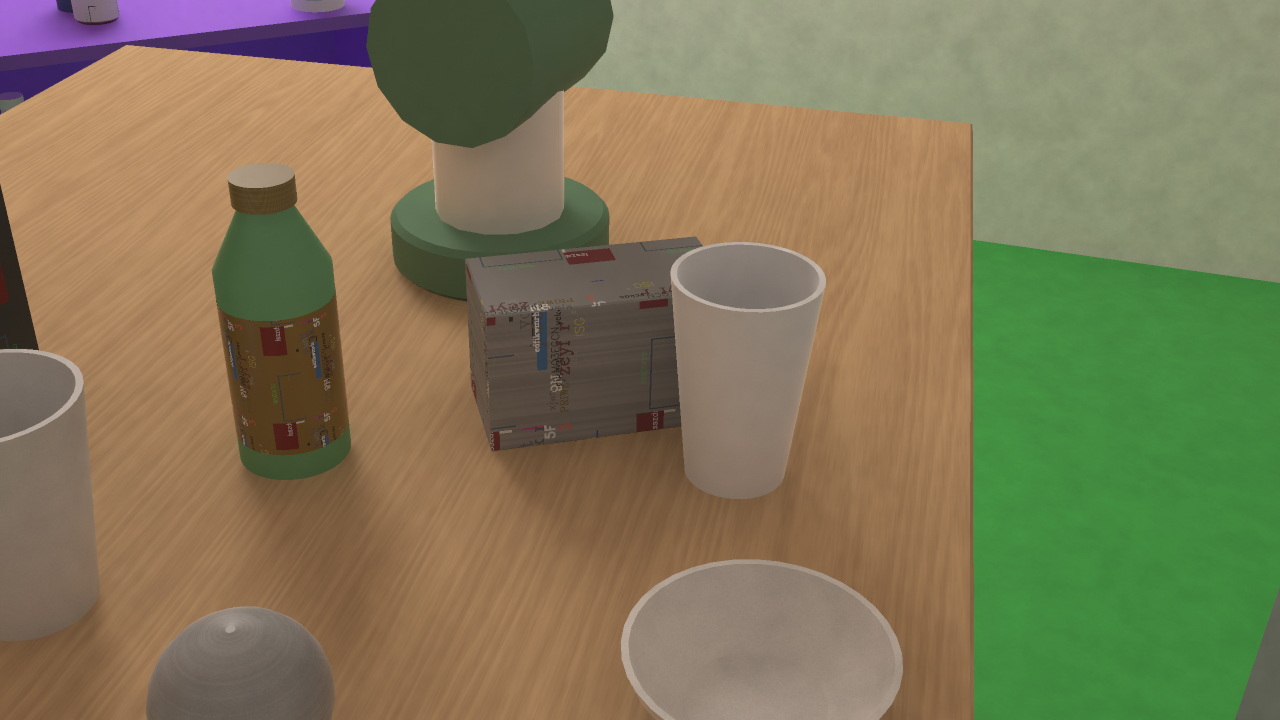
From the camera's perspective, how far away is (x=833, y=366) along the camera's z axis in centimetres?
78.2

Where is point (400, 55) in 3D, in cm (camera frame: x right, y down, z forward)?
(-13.9, -17.7, 78.4)

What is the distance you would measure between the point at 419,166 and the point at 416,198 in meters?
0.146

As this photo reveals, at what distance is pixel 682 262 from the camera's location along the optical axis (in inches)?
25.42

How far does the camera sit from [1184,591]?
198.4cm

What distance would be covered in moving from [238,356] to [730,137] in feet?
1.818

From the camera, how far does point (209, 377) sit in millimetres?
756

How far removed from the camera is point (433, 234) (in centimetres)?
84.2

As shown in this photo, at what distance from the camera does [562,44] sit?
787mm

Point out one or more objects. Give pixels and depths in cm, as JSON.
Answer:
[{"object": "bottle", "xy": [280, 331], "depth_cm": 63.1}]

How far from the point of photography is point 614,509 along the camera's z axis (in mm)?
658

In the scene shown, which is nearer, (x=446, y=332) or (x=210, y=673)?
(x=210, y=673)

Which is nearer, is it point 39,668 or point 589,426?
point 39,668

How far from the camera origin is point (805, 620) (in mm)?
568

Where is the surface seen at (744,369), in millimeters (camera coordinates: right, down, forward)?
(48, 4, 621)

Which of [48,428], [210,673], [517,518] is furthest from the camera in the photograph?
[517,518]

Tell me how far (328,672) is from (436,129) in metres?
0.393

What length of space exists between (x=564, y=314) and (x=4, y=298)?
274 mm
